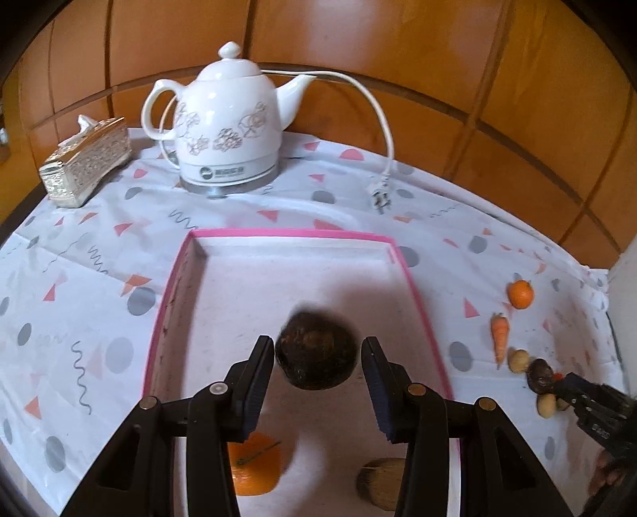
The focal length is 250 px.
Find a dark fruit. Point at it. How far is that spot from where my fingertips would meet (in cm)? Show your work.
Where the fingertips would meet: at (315, 340), depth ≈ 13.1 cm
Dark fruit: at (315, 348), depth ≈ 10.9 cm
Ahead = object depth − fingertip depth = 10.9 − 13.1 = -2.2 cm
Right of the fingertips ≈ 0.0 cm
Down from the fingertips ≈ -0.1 cm
Total distance = √(ahead² + right² + down²) = √((-2.2)² + 0.0² + (-0.1)²) = 2.2 cm
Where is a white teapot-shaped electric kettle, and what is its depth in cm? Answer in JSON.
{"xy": [231, 115], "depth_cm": 21.3}
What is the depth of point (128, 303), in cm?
16.8
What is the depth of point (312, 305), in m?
0.195
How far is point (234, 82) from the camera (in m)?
0.199
